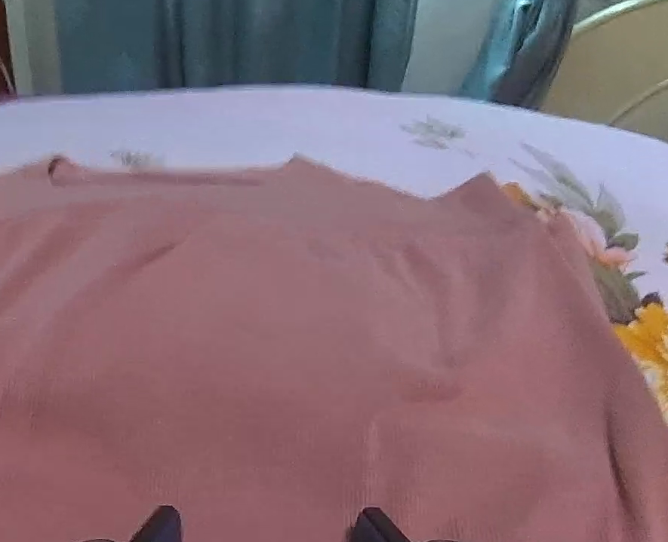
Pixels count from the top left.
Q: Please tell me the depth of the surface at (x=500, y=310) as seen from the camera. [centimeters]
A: ~24.8 centimeters.
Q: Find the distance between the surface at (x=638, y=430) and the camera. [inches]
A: ~7.5 inches.
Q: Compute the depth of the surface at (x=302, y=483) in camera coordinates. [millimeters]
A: ~162 millimeters.
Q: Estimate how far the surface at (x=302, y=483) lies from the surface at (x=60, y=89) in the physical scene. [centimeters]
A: ~145.5 centimeters.
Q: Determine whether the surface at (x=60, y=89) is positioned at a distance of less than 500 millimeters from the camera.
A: No.
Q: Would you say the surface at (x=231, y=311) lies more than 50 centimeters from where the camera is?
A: No.
